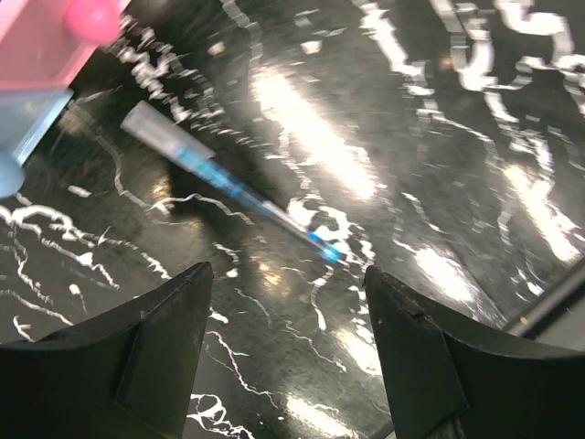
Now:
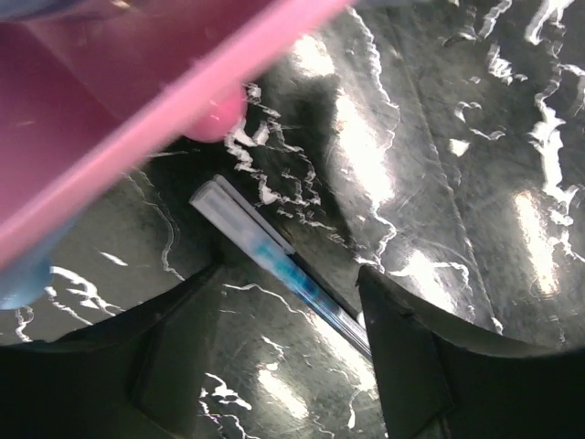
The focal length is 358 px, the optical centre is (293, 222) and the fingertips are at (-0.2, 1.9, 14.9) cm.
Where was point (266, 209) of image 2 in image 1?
[184, 125]
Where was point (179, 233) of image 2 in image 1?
[124, 158]
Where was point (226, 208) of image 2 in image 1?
[150, 125]
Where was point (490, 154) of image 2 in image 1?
[339, 47]
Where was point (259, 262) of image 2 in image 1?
[183, 165]
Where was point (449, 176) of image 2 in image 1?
[315, 71]
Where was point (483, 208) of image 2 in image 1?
[353, 92]
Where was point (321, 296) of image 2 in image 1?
[245, 189]
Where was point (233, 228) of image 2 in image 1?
[159, 140]
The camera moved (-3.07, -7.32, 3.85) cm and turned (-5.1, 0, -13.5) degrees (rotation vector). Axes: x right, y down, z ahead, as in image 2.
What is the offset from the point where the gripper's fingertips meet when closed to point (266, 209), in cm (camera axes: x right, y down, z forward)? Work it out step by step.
In image 1: (184, 125)
Lens distortion: small
Without the rotation = (184, 125) rotated by (5.1, 0, 13.5) degrees = (211, 66)
Parallax in y = 66 - 209 = -143 px
Pixels from centre = 66 - 222 = -156 px
Depth = (focal length * move down - pixels from centre * move ahead) / parallax = (358 * (-7.32) - (-156) * 3.85) / (-143) = (-2620.56 - (-600.6)) / (-143) = -2019.96 / (-143) = 14.1 cm
Right of the camera = (x - centre x) * depth / focal length = (266 - 293) * 14.1 / 358 = -1.1 cm
Down from the camera = (y - centre y) * depth / focal length = (209 - 222) * 14.1 / 358 = -0.5 cm
From the fingertips = (right, down, depth) - fingertips = (-1.1, -0.5, 14.1) - (-0.2, 1.9, 14.9) = (-0.9, -2.4, -0.8) cm
Is that point where the fingertips would close? no
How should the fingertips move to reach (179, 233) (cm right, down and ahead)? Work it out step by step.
In image 1: (124, 158)
Lens distortion: small
Without the rotation = (124, 158) rotated by (5.1, 0, 13.5) degrees = (144, 86)
Parallax in y = 86 - 233 = -147 px
Pixels from centre = 86 - 222 = -136 px
Depth = (focal length * move down - pixels from centre * move ahead) / parallax = (358 * (-7.32) - (-136) * 3.85) / (-147) = (-2620.56 - (-523.6)) / (-147) = -2096.96 / (-147) = 14.3 cm
Right of the camera = (x - centre x) * depth / focal length = (179 - 293) * 14.3 / 358 = -4.6 cm
Down from the camera = (y - centre y) * depth / focal length = (233 - 222) * 14.3 / 358 = 0.4 cm
From the fingertips = (right, down, depth) - fingertips = (-4.6, 0.4, 14.3) - (-0.2, 1.9, 14.9) = (-4.4, -1.5, -0.6) cm
Is that point where the fingertips would close? maybe
